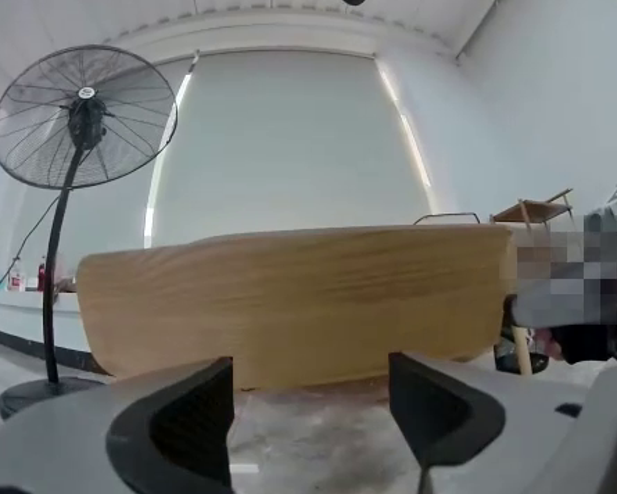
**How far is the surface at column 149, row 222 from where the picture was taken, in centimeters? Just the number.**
104.6

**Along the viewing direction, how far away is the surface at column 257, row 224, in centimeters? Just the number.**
111.4

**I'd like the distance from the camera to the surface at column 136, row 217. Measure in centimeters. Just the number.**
104.4

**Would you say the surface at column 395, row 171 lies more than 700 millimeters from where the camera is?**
yep

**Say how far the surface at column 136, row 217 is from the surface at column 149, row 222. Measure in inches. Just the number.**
4.2

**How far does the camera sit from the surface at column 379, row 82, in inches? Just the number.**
63.7

